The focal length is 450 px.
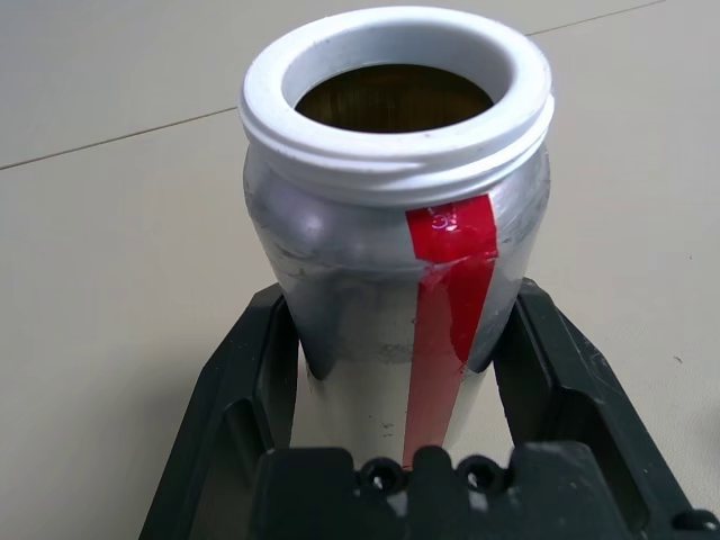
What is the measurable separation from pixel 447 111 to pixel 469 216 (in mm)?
32

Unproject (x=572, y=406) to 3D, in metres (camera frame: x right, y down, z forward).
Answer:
(0.036, 0.023, 0.075)

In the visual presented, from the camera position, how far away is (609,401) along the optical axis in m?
0.072

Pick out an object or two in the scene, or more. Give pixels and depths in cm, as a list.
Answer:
- uncapped bottle (395, 225): 6.1 cm

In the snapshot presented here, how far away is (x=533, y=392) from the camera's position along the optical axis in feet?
0.273

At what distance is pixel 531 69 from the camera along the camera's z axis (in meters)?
0.064

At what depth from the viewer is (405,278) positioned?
0.210 ft

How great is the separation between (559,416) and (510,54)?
0.200ft

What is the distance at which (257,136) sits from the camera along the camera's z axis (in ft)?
0.200

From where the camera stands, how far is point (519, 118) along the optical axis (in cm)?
5.8

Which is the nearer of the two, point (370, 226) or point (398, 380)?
point (370, 226)

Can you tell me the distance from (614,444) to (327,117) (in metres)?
0.073

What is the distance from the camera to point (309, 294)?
0.074 metres

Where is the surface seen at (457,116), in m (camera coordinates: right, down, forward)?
(0.018, -0.029, 0.083)

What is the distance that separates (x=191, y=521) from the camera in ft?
0.204

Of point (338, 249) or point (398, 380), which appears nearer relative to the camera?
point (338, 249)

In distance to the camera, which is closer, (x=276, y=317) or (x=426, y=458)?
(x=426, y=458)
